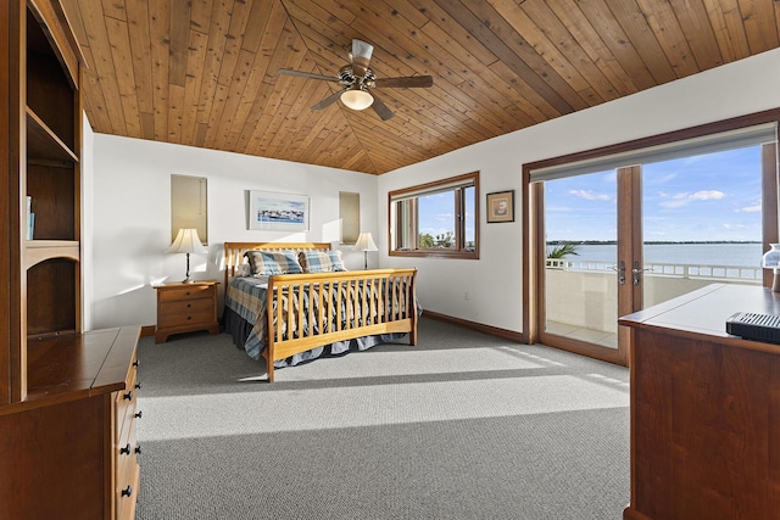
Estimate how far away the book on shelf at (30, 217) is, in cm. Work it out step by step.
Edges: (30, 195), (30, 240)
True size ≈ 18.8 cm
Apparent size = 240 - 195 = 45 px
Focal length ≈ 340 px
Depth = focal length · true size / apparent size = 340 · 18.8 / 45 = 142.0 cm
